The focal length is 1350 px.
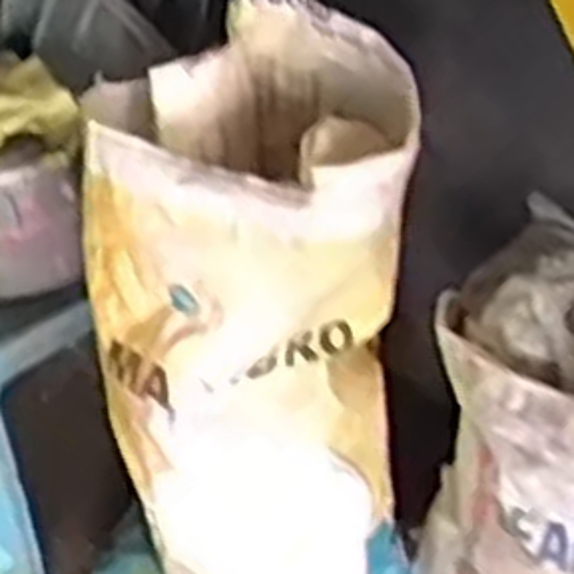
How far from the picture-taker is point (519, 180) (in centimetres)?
155.2

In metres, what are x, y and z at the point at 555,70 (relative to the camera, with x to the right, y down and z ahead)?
(0.289, -0.233, 1.442)

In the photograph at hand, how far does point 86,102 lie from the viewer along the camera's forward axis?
4.865 ft

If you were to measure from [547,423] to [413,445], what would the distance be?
1.688 ft

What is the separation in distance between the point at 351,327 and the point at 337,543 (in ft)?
0.886

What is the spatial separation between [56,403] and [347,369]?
613 mm

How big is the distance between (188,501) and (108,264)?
0.283m

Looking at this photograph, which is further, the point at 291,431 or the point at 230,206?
the point at 291,431

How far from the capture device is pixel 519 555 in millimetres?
1449

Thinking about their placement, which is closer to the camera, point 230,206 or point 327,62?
point 230,206

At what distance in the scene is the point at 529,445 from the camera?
1378mm

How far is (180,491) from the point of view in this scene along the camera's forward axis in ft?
5.003

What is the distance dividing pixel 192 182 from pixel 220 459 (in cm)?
33.3

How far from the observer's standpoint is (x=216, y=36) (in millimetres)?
1597

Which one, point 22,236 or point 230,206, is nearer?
point 230,206

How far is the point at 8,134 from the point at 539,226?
0.632 m

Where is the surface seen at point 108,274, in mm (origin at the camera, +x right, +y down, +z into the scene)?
(-195, -14, 1495)

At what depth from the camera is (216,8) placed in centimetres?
154.8

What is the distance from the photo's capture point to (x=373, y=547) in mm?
1671

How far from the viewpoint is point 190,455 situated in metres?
1.490

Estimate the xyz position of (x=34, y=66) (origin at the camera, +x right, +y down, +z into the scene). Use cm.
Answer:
(-30.5, -26.6, 166.2)
